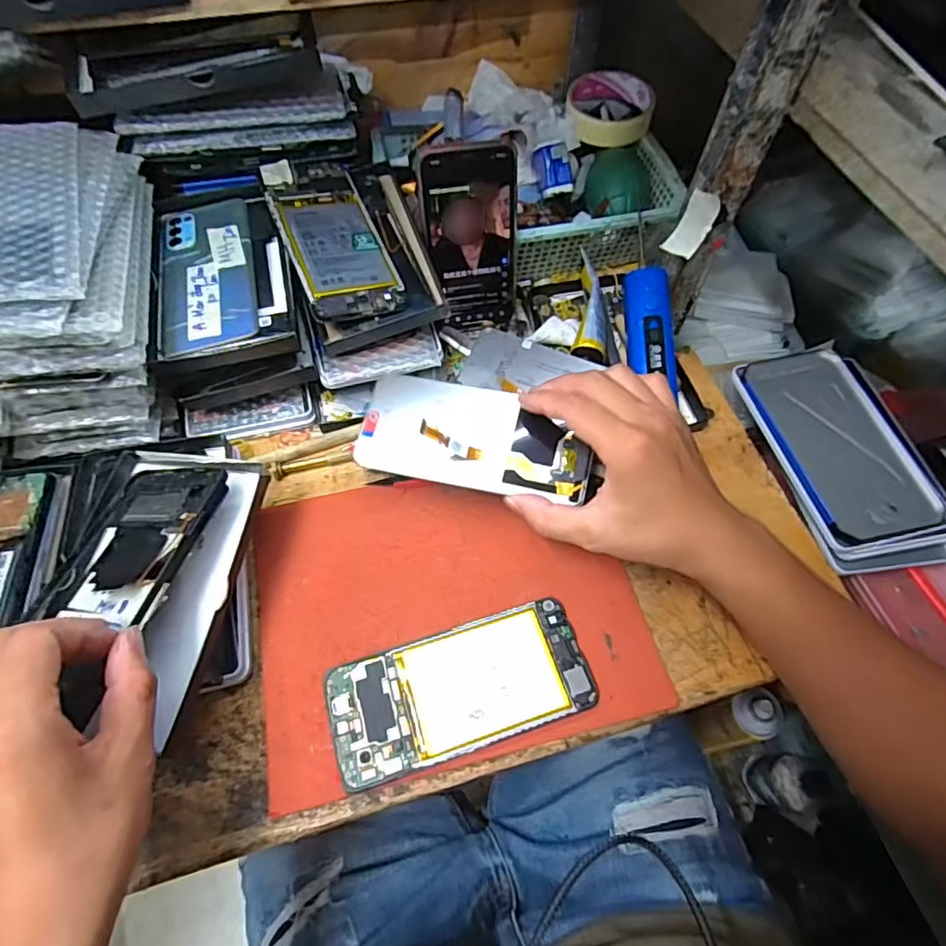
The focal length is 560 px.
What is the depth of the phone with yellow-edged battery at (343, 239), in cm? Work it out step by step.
Opposite edges: (311, 189), (366, 318)
Real span across the line of sight ≈ 11.1 cm
Span in the image = √((366 − 311)² + (318 − 189)²) = 140 px
Depth = focal length × real span ÷ span in the image = 560 × 11.1 ÷ 140 = 44.4 cm
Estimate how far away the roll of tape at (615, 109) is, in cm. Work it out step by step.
Opposite edges: (565, 109), (654, 109)
Real span across the line of sight ≈ 8.7 cm
Span in the image = 654 − 565 = 89 px
Depth = focal length × real span ÷ span in the image = 560 × 8.7 ÷ 89 = 54.7 cm
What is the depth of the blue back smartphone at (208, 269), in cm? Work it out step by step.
Opposite edges: (207, 204), (207, 352)
Real span across the line of sight ≈ 11.5 cm
Span in the image = 352 − 204 = 148 px
Depth = focal length × real span ÷ span in the image = 560 × 11.5 ÷ 148 = 43.5 cm
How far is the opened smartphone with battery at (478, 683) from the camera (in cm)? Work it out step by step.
Opposite edges: (332, 736), (582, 651)
Real span across the line of sight ≈ 16.8 cm
Span in the image = √((582 − 332)² + (736 − 651)²) = 264 px
Depth = focal length × real span ÷ span in the image = 560 × 16.8 ÷ 264 = 35.6 cm
